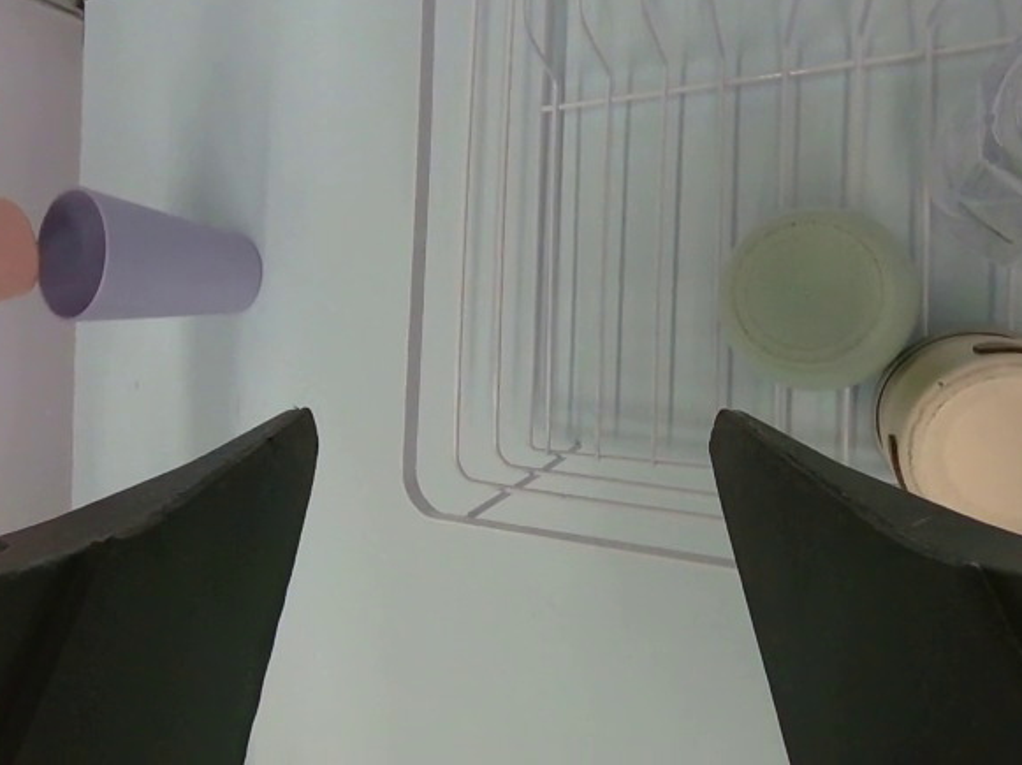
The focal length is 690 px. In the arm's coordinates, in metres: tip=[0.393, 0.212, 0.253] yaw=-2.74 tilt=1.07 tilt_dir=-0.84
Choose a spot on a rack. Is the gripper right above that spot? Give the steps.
Rack: at (644, 88)
Going straight down, the gripper lands at: (755, 414)
Gap right in the picture ≈ -0.050 m
Gap up in the picture ≈ 0.180 m
Picture right, in the arm's axes = (cos(yaw), sin(yaw)) = (cos(-2.74), sin(-2.74)) = (-0.920, -0.391)
Picture up, in the arm's axes = (-sin(yaw), cos(yaw)) = (0.391, -0.920)
Move = gap right × picture right + gap up × picture up = -0.050 × (-0.920, -0.391) + 0.180 × (0.391, -0.920) = (0.116, -0.146) m
Target = tip + move = (0.393, 0.212) + (0.116, -0.146) = (0.509, 0.066) m
Length of the move = √(0.116² + (-0.146)²) = 0.186 m
Lined up (within 0.02 m)? 0.186 ≥ 0.02, so no
